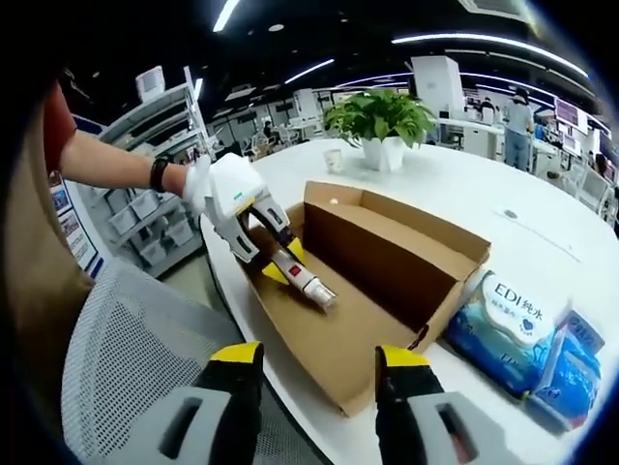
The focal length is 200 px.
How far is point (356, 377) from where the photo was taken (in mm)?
191

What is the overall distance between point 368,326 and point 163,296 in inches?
10.55

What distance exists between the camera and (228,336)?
0.261 metres

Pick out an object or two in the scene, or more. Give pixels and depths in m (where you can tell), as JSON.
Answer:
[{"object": "tube", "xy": [307, 280], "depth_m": 0.269}, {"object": "potted plant", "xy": [383, 122], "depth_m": 0.483}, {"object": "chair", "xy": [126, 358]}, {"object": "round white table", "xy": [542, 212]}, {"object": "box", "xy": [387, 280], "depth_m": 0.253}]

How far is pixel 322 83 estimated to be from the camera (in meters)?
4.668

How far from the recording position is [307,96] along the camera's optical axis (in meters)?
5.030

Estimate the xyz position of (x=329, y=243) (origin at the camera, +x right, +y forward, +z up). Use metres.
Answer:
(0.017, 0.336, 0.011)

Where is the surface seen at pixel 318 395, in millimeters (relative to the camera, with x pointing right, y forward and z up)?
(0, 185, -161)

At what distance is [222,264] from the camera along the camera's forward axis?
422 millimetres

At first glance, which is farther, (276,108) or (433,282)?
(276,108)

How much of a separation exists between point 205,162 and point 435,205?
1.548ft

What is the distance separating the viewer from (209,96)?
10.849ft

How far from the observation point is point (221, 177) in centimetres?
17.9

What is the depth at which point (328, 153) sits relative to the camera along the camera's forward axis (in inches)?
27.86

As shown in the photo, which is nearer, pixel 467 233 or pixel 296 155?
pixel 467 233

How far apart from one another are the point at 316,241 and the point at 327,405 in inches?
10.55

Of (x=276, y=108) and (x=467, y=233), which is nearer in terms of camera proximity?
(x=467, y=233)

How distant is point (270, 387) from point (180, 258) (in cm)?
220.6
